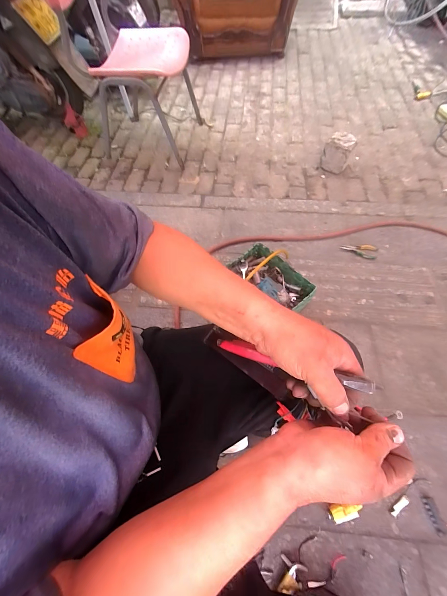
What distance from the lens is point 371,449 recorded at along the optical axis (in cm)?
21.7

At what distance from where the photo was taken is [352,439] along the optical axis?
8.70 inches

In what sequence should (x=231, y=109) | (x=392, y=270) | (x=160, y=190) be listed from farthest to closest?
(x=231, y=109) > (x=160, y=190) > (x=392, y=270)

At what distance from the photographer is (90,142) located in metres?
1.614

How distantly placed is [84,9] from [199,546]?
8.035 feet

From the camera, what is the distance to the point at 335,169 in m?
1.394

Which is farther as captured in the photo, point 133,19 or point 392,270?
point 133,19

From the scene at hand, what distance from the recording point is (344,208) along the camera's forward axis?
50.86 inches

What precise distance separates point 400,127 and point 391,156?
39.8 cm

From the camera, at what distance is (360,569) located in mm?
581

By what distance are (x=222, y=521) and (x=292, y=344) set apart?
171 mm

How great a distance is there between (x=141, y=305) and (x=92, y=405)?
0.773 meters

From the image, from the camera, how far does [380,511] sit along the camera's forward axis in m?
0.631

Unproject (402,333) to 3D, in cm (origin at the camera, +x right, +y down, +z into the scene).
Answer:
(66.2, 12.9, 88.8)

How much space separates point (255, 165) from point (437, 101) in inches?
62.95

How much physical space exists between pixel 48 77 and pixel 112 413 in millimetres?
2021

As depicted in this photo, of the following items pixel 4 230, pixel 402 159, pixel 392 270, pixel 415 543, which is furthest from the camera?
pixel 402 159

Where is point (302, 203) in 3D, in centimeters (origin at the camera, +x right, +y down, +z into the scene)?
(41.8, -50.4, 129.5)

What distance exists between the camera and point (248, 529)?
20.8 cm

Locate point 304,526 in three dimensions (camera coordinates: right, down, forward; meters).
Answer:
(0.213, 0.599, 0.623)

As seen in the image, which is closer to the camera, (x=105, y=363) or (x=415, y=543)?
(x=105, y=363)

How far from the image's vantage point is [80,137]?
1.646m

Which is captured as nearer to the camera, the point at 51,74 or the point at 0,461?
the point at 0,461
